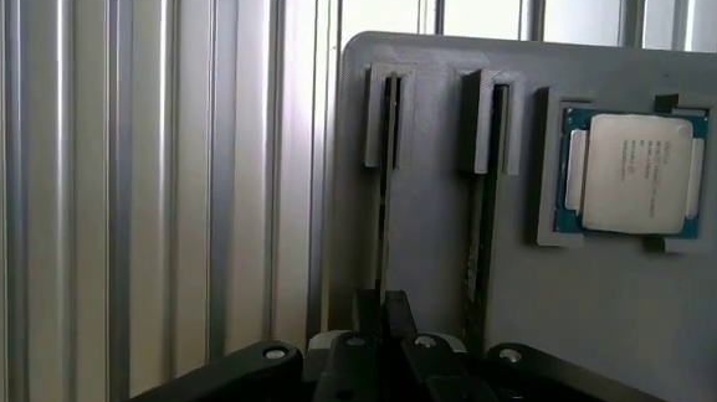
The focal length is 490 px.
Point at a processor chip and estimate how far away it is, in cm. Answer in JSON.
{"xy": [633, 173], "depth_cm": 17.2}
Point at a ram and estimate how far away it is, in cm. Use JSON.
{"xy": [384, 210], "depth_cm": 17.5}
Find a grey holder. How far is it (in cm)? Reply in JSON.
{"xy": [434, 272], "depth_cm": 18.7}
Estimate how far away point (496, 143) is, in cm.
16.1
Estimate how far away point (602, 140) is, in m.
0.171
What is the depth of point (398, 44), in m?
0.182
